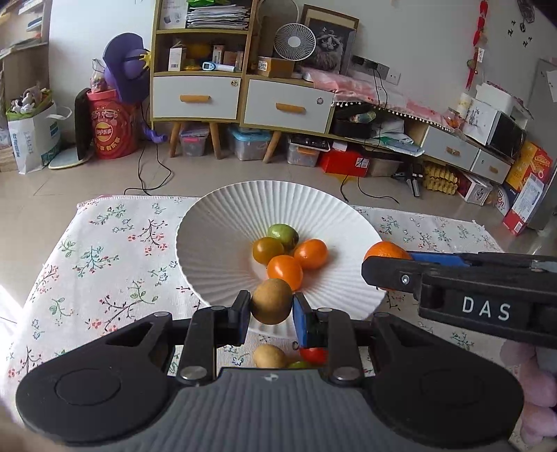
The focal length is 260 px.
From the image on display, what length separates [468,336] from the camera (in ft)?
0.730

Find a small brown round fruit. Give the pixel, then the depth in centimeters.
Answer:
[271,301], 13.7 centimeters

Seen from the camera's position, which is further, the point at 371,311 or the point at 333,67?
the point at 333,67

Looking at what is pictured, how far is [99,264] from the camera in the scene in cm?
22.9

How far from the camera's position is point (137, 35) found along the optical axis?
766 millimetres

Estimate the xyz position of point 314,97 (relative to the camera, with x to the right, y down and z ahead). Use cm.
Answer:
(17.4, -56.4, 92.6)

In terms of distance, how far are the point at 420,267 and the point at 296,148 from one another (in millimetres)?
1092

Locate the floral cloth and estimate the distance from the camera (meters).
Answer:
[104,264], 0.231 meters

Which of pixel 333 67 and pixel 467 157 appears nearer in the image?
pixel 333 67

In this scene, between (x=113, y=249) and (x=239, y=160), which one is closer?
(x=113, y=249)

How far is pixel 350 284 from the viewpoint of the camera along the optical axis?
0.228m

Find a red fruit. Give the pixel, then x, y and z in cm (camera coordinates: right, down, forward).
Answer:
(313, 354), at (3.2, 8.7, 17.8)

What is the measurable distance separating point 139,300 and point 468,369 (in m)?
0.237

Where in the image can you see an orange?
(384, 251)

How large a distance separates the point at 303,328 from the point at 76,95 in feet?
5.096

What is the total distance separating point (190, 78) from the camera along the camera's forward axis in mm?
820

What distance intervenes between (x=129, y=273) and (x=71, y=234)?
115mm

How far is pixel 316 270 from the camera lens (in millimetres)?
256

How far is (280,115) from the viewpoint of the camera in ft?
3.189

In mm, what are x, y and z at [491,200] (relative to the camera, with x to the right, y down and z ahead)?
(1603, -276, 1360)

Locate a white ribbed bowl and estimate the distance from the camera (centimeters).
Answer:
[216, 236], 25.3 centimeters

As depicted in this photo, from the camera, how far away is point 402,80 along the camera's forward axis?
43.31 inches
